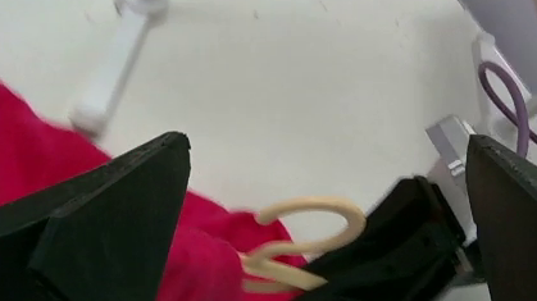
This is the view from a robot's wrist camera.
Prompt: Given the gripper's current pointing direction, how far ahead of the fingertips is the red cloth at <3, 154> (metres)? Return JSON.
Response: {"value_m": 0.161}

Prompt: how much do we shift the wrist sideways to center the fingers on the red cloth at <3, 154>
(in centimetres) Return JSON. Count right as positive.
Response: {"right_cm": -31.0}

